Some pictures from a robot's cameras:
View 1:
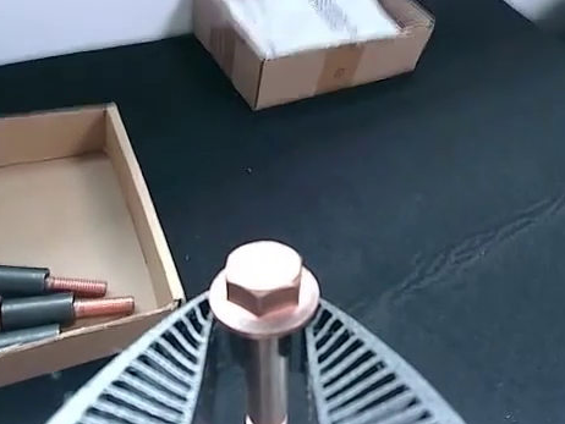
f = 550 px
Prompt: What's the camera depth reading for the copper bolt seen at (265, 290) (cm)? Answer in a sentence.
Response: The depth of the copper bolt seen at (265, 290) is 10.7 cm.

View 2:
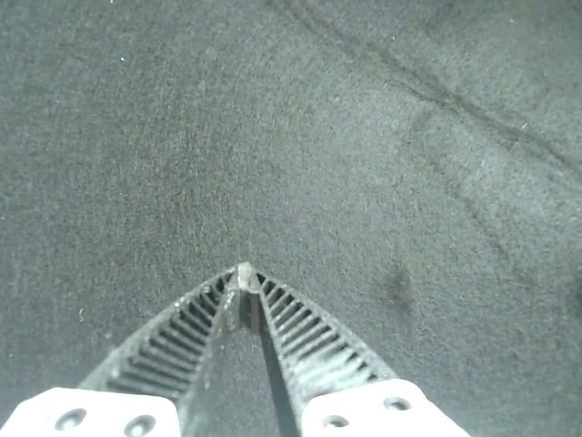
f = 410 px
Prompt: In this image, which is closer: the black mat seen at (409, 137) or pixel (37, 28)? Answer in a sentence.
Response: From the camera's viewpoint, the closer of the black mat seen at (409, 137) and pixel (37, 28) is the black mat seen at (409, 137).

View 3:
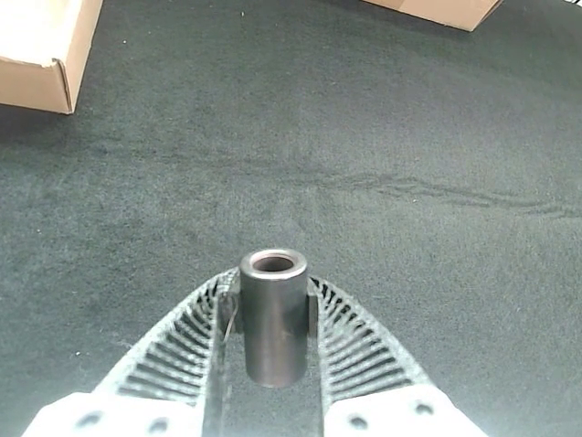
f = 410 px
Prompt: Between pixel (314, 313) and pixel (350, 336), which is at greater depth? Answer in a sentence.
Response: Comparing pixel (314, 313) with pixel (350, 336), the object at greater depth is pixel (314, 313).

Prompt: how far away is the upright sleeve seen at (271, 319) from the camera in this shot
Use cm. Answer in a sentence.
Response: Relative to the camera, the upright sleeve seen at (271, 319) sits at a depth of 11.7 cm.

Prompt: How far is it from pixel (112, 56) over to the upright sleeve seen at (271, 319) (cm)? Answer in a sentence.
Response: Measured point to point, pixel (112, 56) and the upright sleeve seen at (271, 319) are 23.2 cm apart.

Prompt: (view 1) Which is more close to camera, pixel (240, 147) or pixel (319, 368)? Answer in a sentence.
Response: Looking at pixel (240, 147) and pixel (319, 368), what sits nearer the lens is pixel (319, 368).

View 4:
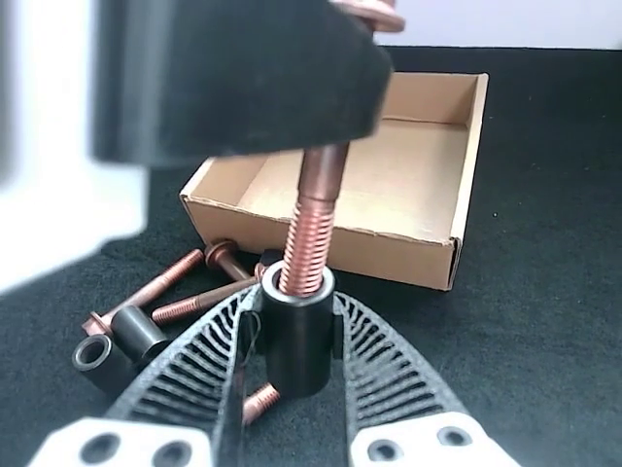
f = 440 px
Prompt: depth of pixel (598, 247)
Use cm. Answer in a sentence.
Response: The distance between the lens and pixel (598, 247) is 24.8 cm.

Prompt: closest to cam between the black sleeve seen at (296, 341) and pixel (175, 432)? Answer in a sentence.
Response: Weighing the black sleeve seen at (296, 341) against pixel (175, 432) for camera distance, the nearer is pixel (175, 432).

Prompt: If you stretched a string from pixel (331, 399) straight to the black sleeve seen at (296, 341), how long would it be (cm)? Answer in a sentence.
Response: The black sleeve seen at (296, 341) lies at a distance from pixel (331, 399) of about 11.0 cm.

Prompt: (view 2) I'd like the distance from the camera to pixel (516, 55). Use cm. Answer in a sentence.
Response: The camera's distance to pixel (516, 55) comes out to 19.3 cm.

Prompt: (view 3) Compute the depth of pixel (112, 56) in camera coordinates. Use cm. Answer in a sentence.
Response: Pixel (112, 56) has a depth from the camera of 26.9 cm.

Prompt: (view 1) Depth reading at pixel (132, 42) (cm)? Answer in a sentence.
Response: In camera coordinates, pixel (132, 42) has a depth of 52.7 cm.

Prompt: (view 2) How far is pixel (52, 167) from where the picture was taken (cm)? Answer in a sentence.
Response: The picture puts pixel (52, 167) at a depth of 18.0 cm.

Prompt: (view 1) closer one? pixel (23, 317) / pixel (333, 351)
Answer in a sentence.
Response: Of pixel (23, 317) and pixel (333, 351), the camera is closer to pixel (333, 351).

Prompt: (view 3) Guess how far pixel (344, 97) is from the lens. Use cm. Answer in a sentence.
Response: Pixel (344, 97) lies at roughly 32.6 cm from the camera.

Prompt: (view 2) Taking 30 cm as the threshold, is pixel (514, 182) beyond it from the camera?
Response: Nope

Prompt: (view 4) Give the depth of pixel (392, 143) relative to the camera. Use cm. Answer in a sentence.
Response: The z-distance from the camera to pixel (392, 143) is 33.2 cm.

